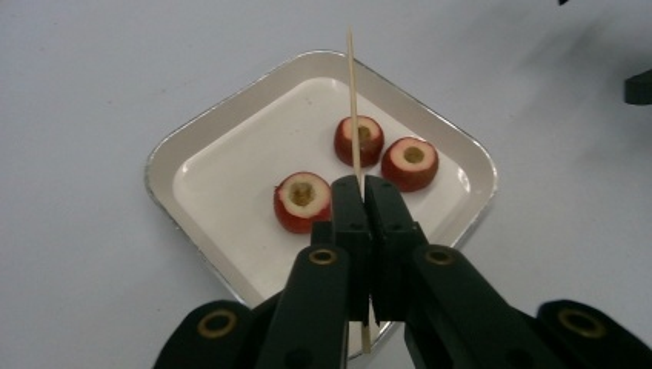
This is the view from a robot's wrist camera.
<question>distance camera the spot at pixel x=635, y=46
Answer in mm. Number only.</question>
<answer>270</answer>
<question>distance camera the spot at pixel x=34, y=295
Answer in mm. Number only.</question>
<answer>158</answer>
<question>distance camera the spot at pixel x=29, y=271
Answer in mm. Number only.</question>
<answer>163</answer>
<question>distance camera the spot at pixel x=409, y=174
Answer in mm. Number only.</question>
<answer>175</answer>
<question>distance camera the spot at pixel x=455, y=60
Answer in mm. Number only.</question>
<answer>255</answer>
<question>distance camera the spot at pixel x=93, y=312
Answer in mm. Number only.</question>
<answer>155</answer>
